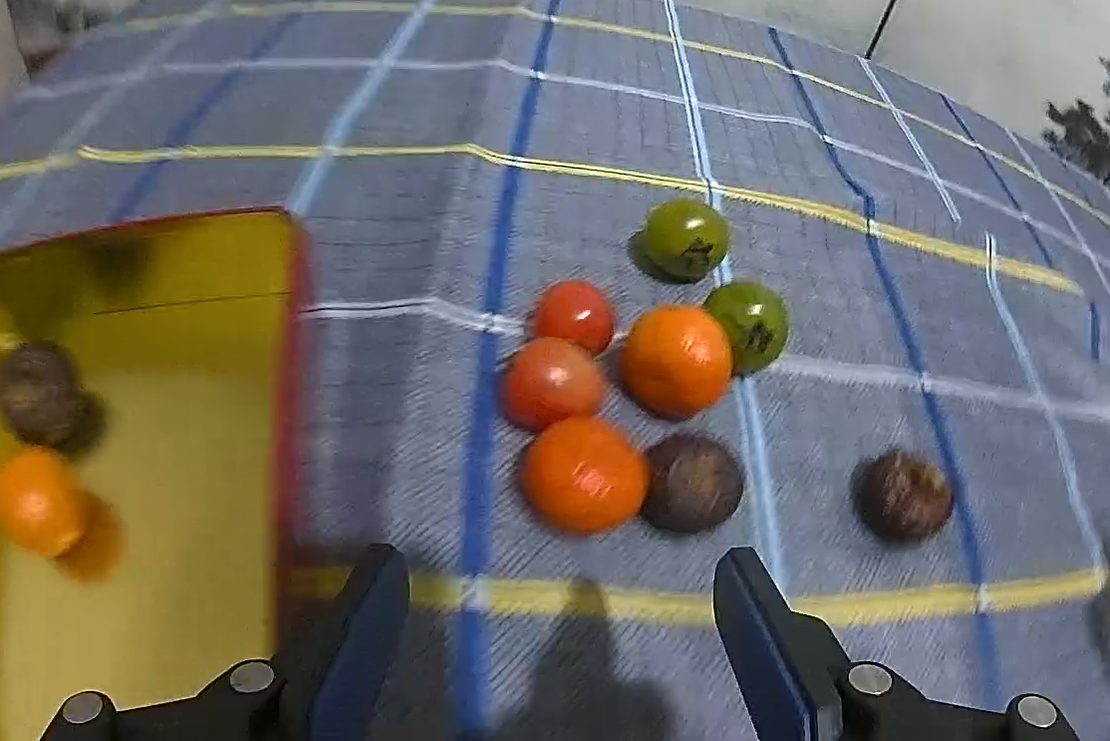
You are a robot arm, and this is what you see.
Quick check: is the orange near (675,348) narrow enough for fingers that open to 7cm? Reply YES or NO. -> YES
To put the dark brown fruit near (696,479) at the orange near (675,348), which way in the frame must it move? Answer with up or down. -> up
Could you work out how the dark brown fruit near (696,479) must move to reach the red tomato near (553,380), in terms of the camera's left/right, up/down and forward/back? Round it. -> 5cm left / 3cm up / 1cm forward
